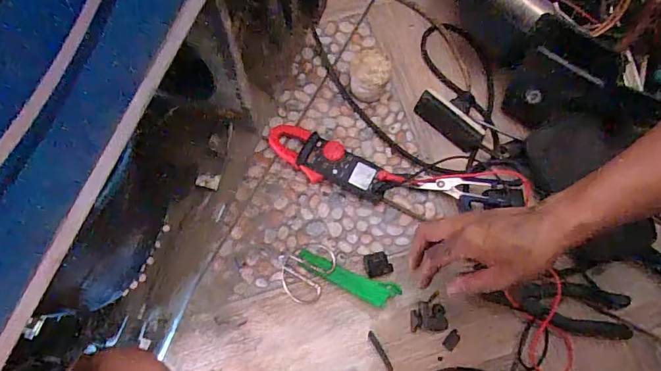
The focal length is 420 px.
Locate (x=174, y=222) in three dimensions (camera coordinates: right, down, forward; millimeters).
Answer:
(-175, 42, 473)

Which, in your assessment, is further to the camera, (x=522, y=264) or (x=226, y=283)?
(x=226, y=283)

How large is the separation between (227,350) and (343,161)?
281mm

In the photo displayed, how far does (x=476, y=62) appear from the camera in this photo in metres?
0.64

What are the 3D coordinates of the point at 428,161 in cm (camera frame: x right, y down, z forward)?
(14.0, -3.4, 60.1)

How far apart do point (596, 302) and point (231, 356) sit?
1.547 feet

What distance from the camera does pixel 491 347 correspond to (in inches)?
20.82

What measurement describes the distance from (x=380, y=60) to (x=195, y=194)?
31.2cm

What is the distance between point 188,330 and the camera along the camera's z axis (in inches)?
20.35

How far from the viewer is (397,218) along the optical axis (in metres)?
0.58

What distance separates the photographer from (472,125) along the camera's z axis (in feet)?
1.94

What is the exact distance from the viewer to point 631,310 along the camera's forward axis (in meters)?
0.55

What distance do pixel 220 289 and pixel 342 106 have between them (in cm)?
30.9

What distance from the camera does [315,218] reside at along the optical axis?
22.59 inches

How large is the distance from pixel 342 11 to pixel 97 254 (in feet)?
1.64

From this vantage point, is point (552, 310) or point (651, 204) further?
point (552, 310)

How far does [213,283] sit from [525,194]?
1.391ft

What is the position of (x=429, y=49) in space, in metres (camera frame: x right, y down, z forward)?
(0.154, -0.212, 0.655)

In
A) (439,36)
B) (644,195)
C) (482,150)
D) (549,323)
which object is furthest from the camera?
(439,36)

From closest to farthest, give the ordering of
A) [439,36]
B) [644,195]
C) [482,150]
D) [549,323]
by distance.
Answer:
[644,195]
[549,323]
[482,150]
[439,36]

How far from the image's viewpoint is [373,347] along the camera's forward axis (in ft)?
1.72

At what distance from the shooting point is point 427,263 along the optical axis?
1.439 ft

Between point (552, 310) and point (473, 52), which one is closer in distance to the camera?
point (552, 310)
